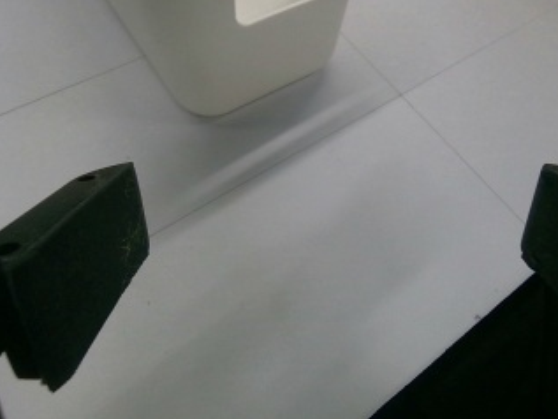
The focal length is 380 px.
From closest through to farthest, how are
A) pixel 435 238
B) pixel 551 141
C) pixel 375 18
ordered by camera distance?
pixel 435 238 → pixel 551 141 → pixel 375 18

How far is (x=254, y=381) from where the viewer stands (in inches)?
5.61

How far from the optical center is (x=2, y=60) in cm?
20.3

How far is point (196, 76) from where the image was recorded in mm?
161

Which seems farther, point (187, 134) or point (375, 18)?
point (375, 18)

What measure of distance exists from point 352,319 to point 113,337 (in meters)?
0.092

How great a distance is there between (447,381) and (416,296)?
1.34 inches

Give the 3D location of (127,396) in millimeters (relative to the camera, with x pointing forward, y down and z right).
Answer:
(140, 67, -54)

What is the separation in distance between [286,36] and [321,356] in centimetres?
13.1

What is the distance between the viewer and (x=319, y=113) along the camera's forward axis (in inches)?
7.67

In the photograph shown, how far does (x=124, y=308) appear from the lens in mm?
153

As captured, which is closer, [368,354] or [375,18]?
[368,354]

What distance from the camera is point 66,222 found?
0.220ft

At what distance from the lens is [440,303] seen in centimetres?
15.6

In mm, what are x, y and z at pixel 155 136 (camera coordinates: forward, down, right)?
(186, -35, -58)

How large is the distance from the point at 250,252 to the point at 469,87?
6.01 inches

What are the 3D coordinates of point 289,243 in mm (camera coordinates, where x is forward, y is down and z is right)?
(165, 15, 5)

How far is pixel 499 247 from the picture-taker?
16.6cm

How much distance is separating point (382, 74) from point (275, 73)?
0.216 ft

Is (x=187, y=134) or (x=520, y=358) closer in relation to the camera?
(x=520, y=358)

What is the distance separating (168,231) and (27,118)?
9.1 centimetres

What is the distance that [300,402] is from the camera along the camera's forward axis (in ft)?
0.458

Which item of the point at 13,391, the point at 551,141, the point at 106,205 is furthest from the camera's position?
the point at 551,141
